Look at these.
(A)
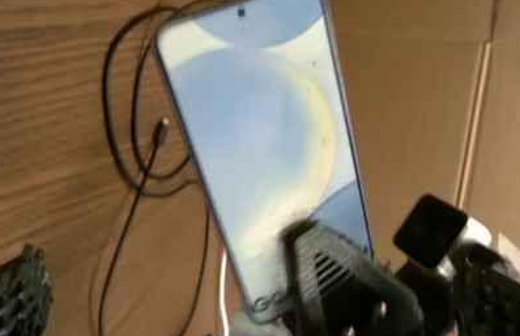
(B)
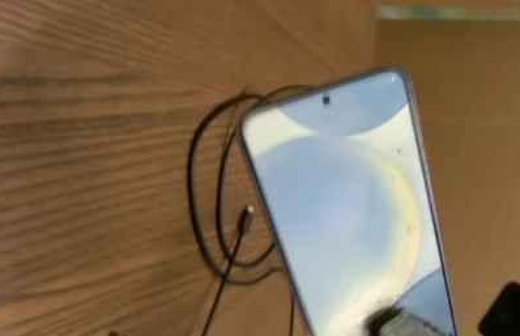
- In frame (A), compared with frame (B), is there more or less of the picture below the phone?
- more
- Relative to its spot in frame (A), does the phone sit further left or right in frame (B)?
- right
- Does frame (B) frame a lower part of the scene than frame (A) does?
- no
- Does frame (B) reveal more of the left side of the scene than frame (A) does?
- yes
